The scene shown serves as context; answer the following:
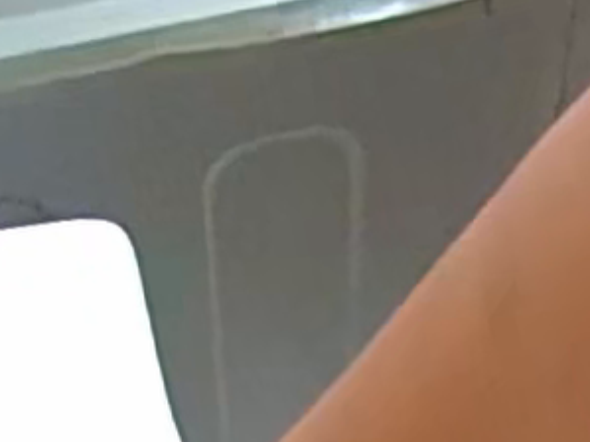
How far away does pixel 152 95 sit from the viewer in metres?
0.630

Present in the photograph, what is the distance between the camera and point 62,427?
0.491 metres

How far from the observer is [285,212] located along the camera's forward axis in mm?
741

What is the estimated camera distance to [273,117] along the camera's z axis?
0.668 meters

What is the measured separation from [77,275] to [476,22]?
0.227 metres

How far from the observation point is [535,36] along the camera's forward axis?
26.39 inches

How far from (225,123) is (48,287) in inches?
6.33

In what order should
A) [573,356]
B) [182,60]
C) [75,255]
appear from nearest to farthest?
1. [573,356]
2. [75,255]
3. [182,60]

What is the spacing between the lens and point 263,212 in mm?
735

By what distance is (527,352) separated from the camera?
210mm

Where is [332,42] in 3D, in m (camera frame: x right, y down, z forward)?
(0.016, -0.079, 0.626)

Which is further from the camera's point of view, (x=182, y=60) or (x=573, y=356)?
(x=182, y=60)

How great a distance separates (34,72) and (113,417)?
0.183 meters

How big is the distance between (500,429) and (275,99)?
45.5cm

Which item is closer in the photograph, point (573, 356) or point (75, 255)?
point (573, 356)

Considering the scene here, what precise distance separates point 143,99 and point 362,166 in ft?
0.468

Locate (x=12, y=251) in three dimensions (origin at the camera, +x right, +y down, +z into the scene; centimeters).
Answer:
(-11.1, 1.2, 54.3)

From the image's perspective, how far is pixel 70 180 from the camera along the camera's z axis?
671mm

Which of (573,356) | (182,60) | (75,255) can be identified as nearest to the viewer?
(573,356)

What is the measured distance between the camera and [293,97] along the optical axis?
65.8 cm

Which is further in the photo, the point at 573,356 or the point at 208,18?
the point at 208,18

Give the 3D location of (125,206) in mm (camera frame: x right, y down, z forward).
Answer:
(-85, -8, 699)

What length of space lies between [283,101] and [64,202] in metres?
0.120
